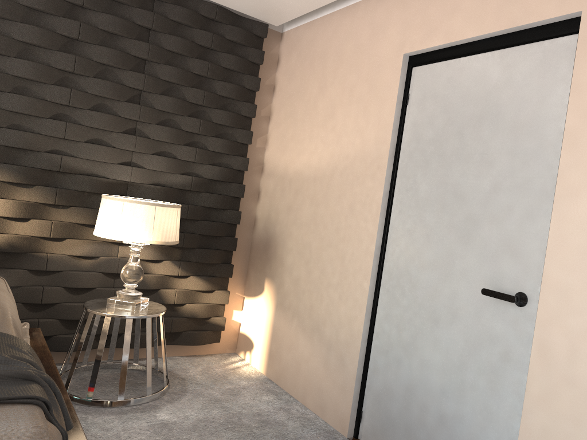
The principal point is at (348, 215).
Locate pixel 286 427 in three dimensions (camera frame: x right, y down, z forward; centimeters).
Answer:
(-34, 116, 275)

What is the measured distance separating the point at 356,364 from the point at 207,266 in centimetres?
147

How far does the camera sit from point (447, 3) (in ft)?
8.14

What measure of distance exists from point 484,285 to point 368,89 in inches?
53.2

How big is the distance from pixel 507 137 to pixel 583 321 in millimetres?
830

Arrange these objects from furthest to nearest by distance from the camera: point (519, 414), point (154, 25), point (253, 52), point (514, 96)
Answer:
1. point (253, 52)
2. point (154, 25)
3. point (514, 96)
4. point (519, 414)

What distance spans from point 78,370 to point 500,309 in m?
2.54

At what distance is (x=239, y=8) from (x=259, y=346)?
239 centimetres

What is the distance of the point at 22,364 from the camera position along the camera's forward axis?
1.58 metres

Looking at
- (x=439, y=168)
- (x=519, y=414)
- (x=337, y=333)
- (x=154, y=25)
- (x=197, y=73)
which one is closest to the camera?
(x=519, y=414)

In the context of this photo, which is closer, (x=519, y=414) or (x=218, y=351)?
(x=519, y=414)

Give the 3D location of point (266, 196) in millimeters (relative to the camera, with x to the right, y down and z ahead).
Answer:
(-616, -141, 3784)

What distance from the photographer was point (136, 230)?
2.73m

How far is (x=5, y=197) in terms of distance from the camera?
2875 millimetres

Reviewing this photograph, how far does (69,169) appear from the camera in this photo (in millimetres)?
3031

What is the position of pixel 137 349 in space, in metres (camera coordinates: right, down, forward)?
(-1.35, 0.86, 3.23)

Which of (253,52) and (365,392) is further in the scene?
(253,52)

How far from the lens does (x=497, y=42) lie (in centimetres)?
226

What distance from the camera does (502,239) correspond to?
2137 mm

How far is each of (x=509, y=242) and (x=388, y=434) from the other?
3.90 ft

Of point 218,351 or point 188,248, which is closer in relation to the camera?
point 188,248

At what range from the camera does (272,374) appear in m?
3.43

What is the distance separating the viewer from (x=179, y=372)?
3316 mm
